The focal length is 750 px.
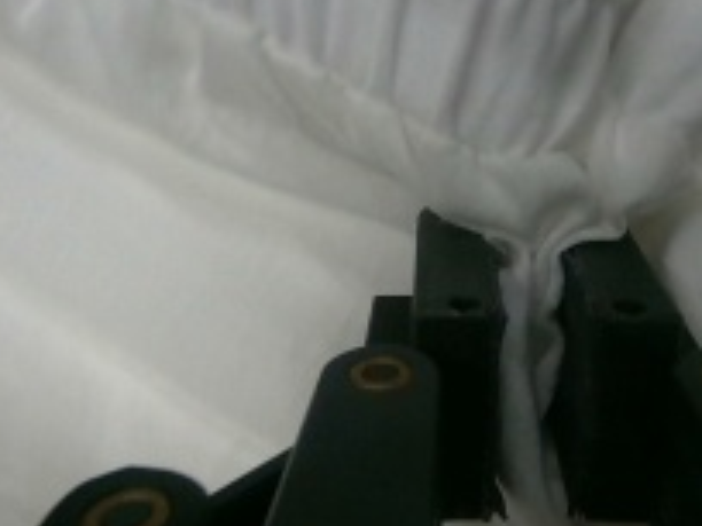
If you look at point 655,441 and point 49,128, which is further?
point 49,128

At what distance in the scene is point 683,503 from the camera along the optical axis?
2.72 inches

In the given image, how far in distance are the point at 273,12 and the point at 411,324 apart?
2.48 inches

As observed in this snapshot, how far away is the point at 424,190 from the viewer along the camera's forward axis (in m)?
0.101

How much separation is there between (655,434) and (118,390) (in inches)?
3.07

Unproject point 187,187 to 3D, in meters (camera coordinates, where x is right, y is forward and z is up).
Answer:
(-0.027, 0.131, 0.013)

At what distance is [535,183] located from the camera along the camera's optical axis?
3.63 inches

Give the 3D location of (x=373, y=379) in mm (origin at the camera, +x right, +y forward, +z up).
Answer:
(2, 73, -11)

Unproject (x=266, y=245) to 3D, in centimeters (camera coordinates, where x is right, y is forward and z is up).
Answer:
(-1.3, 12.1, 0.3)

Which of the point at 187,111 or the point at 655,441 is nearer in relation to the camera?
the point at 655,441

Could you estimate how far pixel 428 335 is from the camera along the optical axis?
76 mm

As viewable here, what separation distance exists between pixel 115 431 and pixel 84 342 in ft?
0.053

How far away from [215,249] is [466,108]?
4.8cm

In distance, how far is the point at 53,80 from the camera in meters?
0.146

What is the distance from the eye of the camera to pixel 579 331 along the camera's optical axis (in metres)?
0.078

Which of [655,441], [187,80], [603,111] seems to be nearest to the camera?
[655,441]

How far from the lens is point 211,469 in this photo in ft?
0.350

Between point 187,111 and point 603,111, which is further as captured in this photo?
point 187,111

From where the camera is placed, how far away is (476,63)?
0.322ft

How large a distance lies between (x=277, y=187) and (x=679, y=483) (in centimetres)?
7.8

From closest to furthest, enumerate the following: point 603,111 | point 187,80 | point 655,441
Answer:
point 655,441 < point 603,111 < point 187,80

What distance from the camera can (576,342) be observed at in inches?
3.09

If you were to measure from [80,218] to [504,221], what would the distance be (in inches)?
3.00
